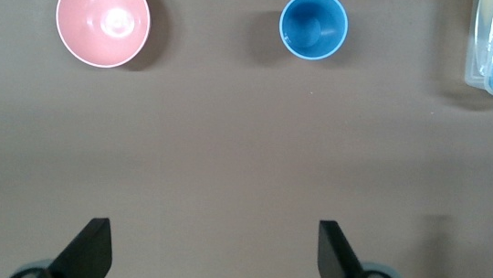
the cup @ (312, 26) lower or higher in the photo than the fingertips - higher
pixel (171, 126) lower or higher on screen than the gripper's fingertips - higher
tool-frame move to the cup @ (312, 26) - right 4.8 in, up 5.0 in, forward 15.1 in
